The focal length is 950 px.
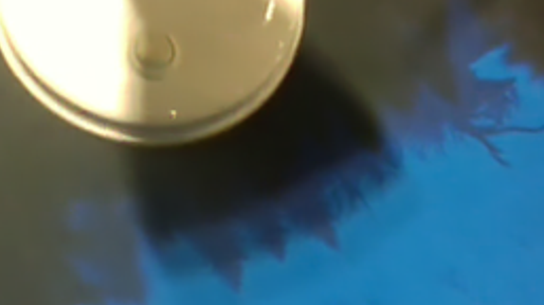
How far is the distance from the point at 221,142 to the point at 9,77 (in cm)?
9.8

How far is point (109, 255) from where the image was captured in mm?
401

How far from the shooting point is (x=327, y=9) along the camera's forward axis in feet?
1.51

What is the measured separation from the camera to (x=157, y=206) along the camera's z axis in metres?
0.41

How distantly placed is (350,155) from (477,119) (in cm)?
6.6

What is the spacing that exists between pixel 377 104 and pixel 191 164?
0.307 ft

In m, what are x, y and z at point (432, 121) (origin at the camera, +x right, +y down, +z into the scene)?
(0.075, -0.014, 0.454)

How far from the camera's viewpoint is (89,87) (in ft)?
1.30

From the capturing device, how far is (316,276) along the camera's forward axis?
419 mm

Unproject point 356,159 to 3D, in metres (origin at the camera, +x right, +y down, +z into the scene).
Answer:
(0.038, 0.003, 0.440)

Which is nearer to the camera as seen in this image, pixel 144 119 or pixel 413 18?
pixel 144 119

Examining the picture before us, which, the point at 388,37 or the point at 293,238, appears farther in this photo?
the point at 388,37

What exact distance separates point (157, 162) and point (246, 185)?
0.134ft

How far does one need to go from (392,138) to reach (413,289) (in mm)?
70

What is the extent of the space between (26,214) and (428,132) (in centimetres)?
18.8

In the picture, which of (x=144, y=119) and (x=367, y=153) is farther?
(x=367, y=153)

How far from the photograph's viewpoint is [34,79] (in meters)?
0.41

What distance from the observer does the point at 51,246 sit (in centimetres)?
39.7

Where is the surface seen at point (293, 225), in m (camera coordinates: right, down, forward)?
(0.009, 0.032, 0.423)

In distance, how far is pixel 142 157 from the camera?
16.46 inches

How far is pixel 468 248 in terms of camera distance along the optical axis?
438 millimetres
